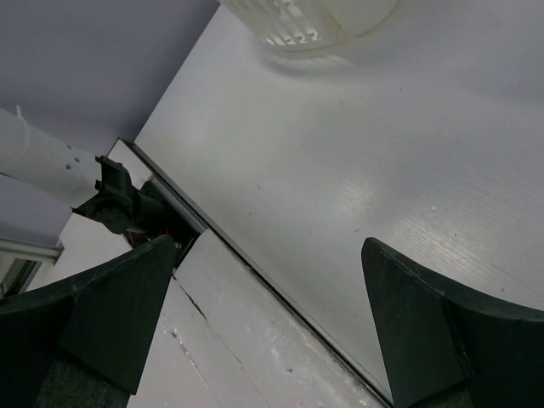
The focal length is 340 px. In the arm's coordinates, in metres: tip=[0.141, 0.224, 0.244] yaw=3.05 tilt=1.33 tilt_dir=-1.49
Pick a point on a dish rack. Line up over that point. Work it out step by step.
Dish rack: at (306, 21)
Spot straight below the gripper: (408, 298)
Error right in the image ≈ -0.058 m
Error up in the image ≈ 0.341 m
Image right, in the arm's axes = (cos(yaw), sin(yaw)) = (cos(3.05), sin(3.05)) = (-0.996, 0.091)
Image up, in the arm's axes = (-sin(yaw), cos(yaw)) = (-0.091, -0.996)
Move = error right × image right + error up × image up = -0.058 × (-0.996, 0.091) + 0.341 × (-0.091, -0.996) = (0.027, -0.345) m
New position = tip + move = (0.141, 0.224) + (0.027, -0.345) = (0.168, -0.121) m
Distance to move = √(0.027² + (-0.345)²) = 0.346 m
Lined up to begin with (within 0.02 m)? 0.346 ≥ 0.02, so no
